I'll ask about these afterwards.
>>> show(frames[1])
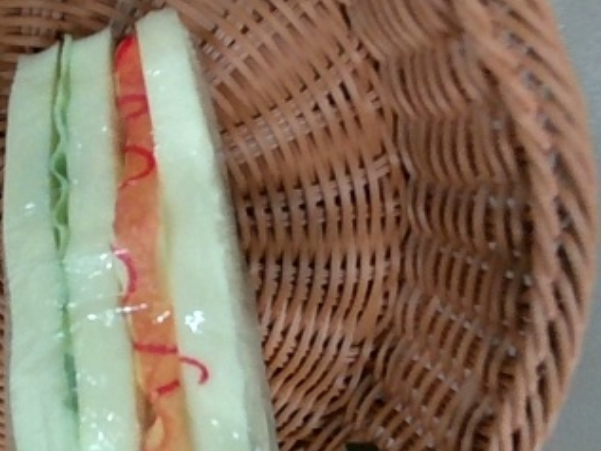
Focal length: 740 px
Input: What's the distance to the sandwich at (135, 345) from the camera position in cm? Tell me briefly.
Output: Somewhere near 15.0 centimeters.
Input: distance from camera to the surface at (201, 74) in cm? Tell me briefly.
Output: I'd estimate 17.9 centimeters.
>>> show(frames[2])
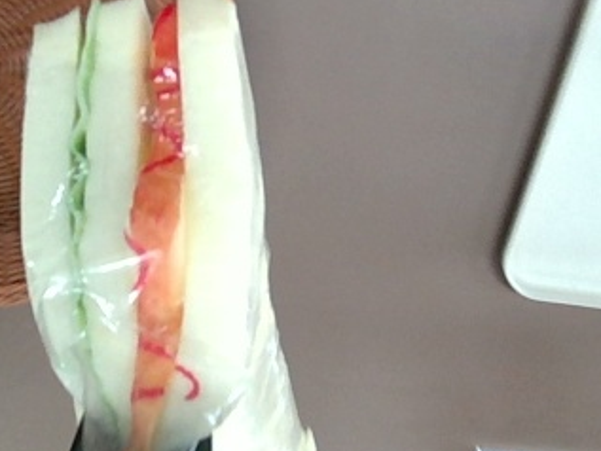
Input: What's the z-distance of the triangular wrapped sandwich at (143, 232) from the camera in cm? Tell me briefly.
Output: Looks like 12.8 centimeters.
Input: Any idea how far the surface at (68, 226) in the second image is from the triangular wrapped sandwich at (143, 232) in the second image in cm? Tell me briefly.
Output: Estimated: 1.4 centimeters.
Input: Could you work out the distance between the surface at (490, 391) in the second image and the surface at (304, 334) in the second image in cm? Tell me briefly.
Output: I'd say 16.1 centimeters.
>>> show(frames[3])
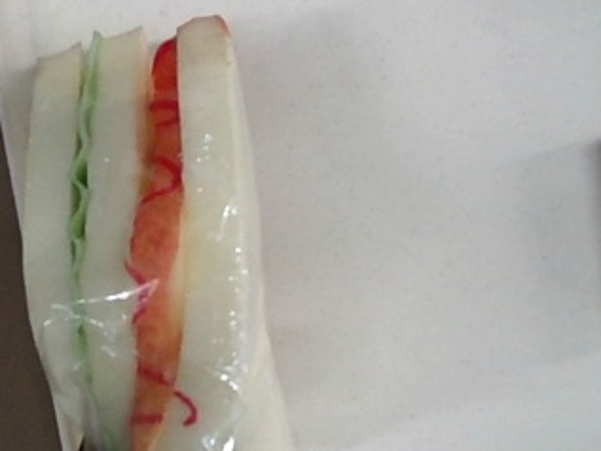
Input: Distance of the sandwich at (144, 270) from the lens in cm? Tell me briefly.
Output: The camera is 12.8 centimeters from the sandwich at (144, 270).
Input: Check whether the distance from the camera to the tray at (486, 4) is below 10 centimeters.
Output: Nope
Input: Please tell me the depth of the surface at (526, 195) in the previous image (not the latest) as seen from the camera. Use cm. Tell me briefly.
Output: It's 52.6 centimeters away.
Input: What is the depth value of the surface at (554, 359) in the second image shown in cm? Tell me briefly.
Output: Close to 59.7 centimeters.
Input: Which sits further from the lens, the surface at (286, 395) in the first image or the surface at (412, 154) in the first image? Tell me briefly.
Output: The surface at (286, 395) in the first image is the more distant one.
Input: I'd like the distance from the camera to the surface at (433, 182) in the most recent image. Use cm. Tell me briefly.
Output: I'd estimate 23.8 centimeters.
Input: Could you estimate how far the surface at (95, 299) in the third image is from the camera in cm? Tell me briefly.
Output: Somewhere near 12.8 centimeters.
